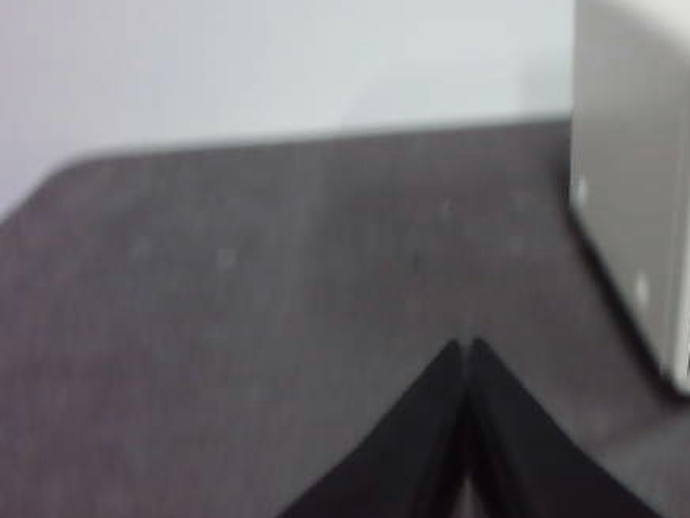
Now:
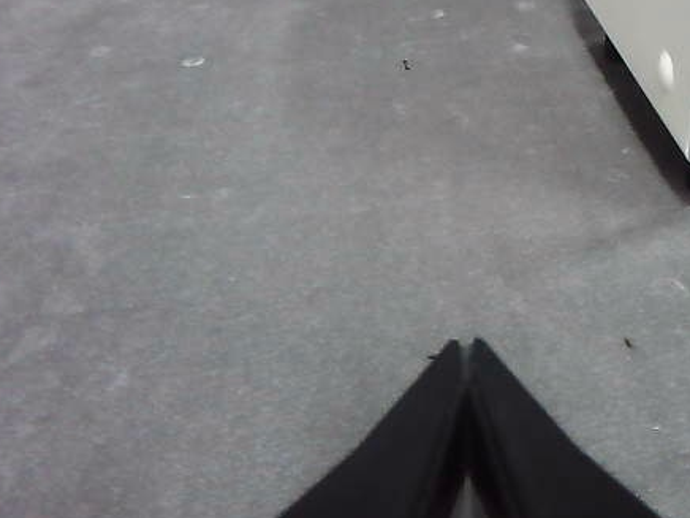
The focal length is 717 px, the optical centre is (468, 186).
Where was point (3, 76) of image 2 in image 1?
[55, 270]
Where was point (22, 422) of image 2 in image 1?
out of view
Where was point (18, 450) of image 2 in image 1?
out of view
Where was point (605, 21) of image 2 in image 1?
[590, 231]
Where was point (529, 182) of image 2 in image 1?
hidden
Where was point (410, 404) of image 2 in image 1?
on the gripper
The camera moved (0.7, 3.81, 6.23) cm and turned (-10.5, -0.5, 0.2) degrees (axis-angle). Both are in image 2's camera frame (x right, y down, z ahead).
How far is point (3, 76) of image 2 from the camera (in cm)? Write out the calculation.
Match in image 1: (55, 270)
Lens distortion: small
Corrected for the turn = (55, 270) rotated by (10.5, 0.5, -0.2) degrees = (65, 139)
Shift in y = 139 - 76 = 63 px
Pixels from centre = 139 - 186 = -47 px
Depth = (focal length · move down - pixels from centre · move ahead) / shift = (717 · 3.81 - (-47) · 6.23) / 63 = (2731.77 - (-292.81)) / 63 = 3024.58 / 63 = 48.0 cm
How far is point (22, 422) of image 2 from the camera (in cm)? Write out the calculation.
Match in image 1: out of view, so can't triangulate
Depth by eye ≈ 25.7 cm
